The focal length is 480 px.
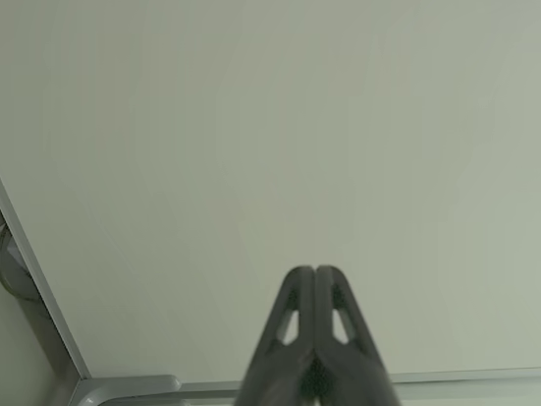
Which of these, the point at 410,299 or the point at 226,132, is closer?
the point at 226,132

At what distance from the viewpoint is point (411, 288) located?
2.439 feet

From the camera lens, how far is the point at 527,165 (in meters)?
0.63

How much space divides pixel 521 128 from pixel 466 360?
17.06 inches

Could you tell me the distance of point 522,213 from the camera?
2.178 feet

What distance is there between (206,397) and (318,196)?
1.580 feet

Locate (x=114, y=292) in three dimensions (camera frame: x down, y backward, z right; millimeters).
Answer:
(144, -790, -249)

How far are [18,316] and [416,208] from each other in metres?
0.68

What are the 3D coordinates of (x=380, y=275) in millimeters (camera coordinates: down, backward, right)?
(113, -734, 171)

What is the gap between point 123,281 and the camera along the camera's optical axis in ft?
2.55

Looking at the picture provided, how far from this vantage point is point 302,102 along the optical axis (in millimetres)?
616

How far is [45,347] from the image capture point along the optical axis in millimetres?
905

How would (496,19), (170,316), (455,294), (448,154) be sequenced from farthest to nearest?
(170,316) → (455,294) → (448,154) → (496,19)

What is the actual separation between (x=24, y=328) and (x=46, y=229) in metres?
0.23

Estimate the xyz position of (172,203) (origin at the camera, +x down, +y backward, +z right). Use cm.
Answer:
(0.1, -70.0, -13.7)

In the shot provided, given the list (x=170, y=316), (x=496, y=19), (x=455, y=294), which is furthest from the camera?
(x=170, y=316)

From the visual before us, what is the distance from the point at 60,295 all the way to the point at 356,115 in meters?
0.55

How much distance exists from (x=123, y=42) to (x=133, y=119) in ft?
0.30

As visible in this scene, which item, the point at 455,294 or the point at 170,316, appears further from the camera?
the point at 170,316

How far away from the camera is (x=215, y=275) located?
75.7 cm

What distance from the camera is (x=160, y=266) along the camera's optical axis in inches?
29.79

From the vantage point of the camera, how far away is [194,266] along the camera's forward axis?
29.60 inches

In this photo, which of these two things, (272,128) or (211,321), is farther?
(211,321)
